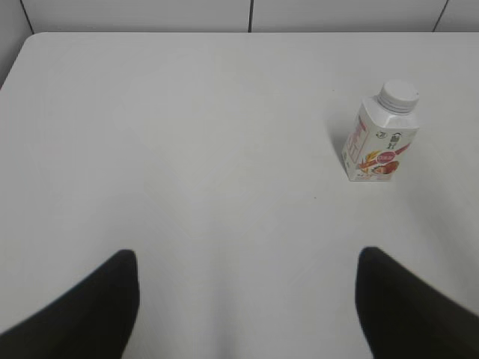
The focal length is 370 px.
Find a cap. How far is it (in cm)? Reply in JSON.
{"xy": [397, 95], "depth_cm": 34.0}
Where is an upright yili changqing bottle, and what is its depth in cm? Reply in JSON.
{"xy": [379, 142], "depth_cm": 36.3}
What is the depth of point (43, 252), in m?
0.353
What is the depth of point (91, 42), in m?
0.591
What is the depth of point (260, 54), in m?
0.591
